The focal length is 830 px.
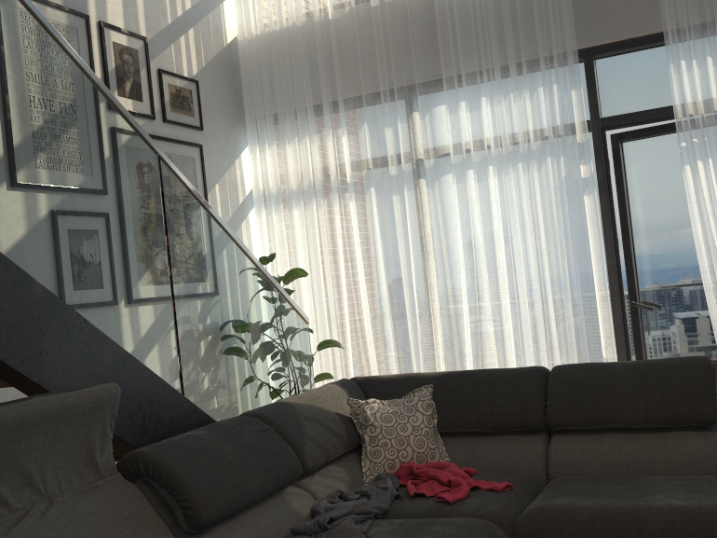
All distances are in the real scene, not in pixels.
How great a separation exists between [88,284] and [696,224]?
3.41 metres

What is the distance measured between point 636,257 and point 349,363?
6.58 ft

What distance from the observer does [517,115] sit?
501 centimetres

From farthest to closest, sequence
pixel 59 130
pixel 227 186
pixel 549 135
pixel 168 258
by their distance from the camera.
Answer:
pixel 227 186 > pixel 549 135 > pixel 168 258 > pixel 59 130

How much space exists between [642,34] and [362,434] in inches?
121

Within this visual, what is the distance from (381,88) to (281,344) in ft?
7.44

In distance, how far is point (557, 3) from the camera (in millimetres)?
5032

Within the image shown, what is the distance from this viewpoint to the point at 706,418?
3095 mm

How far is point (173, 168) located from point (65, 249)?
68 centimetres

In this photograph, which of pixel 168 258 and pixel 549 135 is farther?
pixel 549 135

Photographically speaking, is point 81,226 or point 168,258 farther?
point 168,258

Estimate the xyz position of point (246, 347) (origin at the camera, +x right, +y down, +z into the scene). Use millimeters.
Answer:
(-475, 331, 3497)

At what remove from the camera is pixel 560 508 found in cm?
266

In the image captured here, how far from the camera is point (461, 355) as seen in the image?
17.4ft

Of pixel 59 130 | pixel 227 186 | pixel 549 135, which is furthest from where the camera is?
pixel 227 186

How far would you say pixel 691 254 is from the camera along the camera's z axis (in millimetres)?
5050

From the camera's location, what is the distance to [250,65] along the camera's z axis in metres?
5.82

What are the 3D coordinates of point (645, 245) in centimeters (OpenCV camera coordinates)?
(181, -15, 520)

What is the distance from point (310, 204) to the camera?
220 inches

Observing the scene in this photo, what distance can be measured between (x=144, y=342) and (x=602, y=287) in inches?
115

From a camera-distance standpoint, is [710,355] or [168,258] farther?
[710,355]

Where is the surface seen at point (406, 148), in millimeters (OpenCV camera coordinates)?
(309, -775, 5330)

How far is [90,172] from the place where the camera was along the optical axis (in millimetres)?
2742
